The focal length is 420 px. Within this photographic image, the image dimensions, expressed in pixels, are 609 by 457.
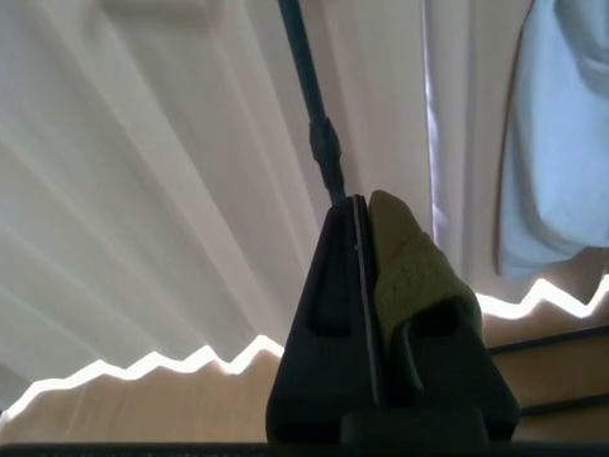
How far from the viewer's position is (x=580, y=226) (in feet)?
1.948

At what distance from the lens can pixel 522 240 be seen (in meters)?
0.802

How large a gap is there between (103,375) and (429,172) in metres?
1.210

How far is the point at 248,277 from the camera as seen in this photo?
94.3cm

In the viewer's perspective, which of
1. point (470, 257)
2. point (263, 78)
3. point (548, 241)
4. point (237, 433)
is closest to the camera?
point (263, 78)

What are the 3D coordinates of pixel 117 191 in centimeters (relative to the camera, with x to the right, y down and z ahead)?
(-33.3, -6.6, 76.0)

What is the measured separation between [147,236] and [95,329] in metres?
0.451

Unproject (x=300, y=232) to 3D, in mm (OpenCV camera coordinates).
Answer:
(-10, 10, 865)

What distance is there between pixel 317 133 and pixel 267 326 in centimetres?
80.6

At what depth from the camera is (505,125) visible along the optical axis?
0.672 meters

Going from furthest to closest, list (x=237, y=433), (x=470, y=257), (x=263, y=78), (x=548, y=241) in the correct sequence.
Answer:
(x=237, y=433) → (x=470, y=257) → (x=548, y=241) → (x=263, y=78)

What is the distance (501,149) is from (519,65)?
156 millimetres

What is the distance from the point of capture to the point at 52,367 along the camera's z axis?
1.318 m

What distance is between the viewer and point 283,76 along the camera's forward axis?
1.933 ft

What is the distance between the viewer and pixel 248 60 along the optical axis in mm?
569

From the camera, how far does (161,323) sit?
1095 millimetres

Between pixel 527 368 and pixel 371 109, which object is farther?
pixel 527 368

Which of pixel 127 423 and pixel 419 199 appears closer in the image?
pixel 419 199

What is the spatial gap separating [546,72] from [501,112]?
98 millimetres

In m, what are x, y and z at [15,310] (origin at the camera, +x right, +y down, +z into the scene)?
(-0.706, 0.201, 1.061)

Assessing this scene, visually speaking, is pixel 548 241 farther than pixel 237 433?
No

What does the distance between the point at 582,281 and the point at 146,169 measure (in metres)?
1.083

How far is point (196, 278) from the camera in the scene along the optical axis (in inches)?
38.64
